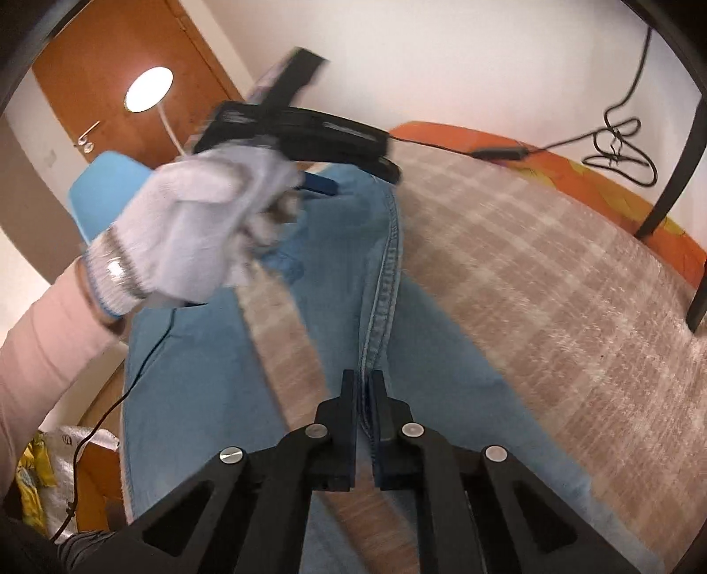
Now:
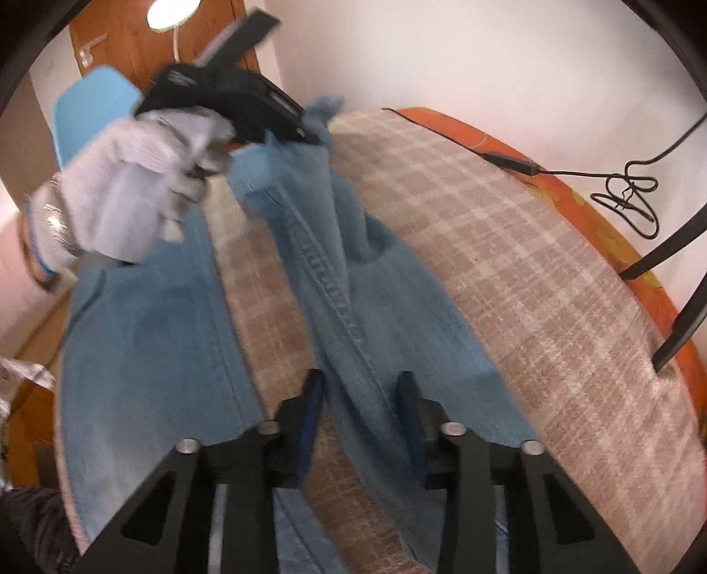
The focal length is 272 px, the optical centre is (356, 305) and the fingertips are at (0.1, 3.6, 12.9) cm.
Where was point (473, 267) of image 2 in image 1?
[471, 275]
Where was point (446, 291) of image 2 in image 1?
[444, 307]
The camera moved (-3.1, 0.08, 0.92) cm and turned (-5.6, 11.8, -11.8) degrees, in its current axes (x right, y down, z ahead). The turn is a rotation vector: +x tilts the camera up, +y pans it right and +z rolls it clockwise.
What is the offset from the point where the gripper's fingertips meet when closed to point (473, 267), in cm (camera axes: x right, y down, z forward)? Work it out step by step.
Same point in image 1: (471, 275)
Lens distortion: small
With the camera's turn undone = (471, 275) rotated by (5.6, -11.8, 11.8) degrees = (417, 268)
Parallax in x = 417 − 473 = -56 px
Pixels from centre = 417 − 356 = 61 px
Depth = (focal length × move right − pixels from centre × move ahead) / parallax = (272 × (-3.1) − 61 × 0.92) / (-56) = (-843.2 − 56.12) / (-56) = -899.32 / (-56) = 16.1 cm
Right of the camera ≈ 7.4 cm
Down from the camera ≈ -2.5 cm
Offset = (right, down, depth) − fingertips = (7.4, -2.5, 16.1) − (0.1, 3.6, 12.9) = (7.3, -6.1, 3.2) cm
Between the fingers? no
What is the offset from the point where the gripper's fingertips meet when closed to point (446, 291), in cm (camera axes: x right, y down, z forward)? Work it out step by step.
Same point in image 1: (444, 307)
Lens distortion: small
With the camera's turn undone = (444, 307) rotated by (5.6, -11.8, 11.8) degrees = (386, 293)
Parallax in x = 386 − 446 = -60 px
Pixels from centre = 386 − 356 = 30 px
Depth = (focal length × move right − pixels from centre × move ahead) / parallax = (272 × (-3.1) − 30 × 0.92) / (-60) = (-843.2 − 27.6) / (-60) = -870.8 / (-60) = 14.5 cm
Right of the camera ≈ 5.0 cm
Down from the camera ≈ -0.8 cm
Offset = (right, down, depth) − fingertips = (5.0, -0.8, 14.5) − (0.1, 3.6, 12.9) = (4.9, -4.4, 1.6) cm
Between the fingers? no
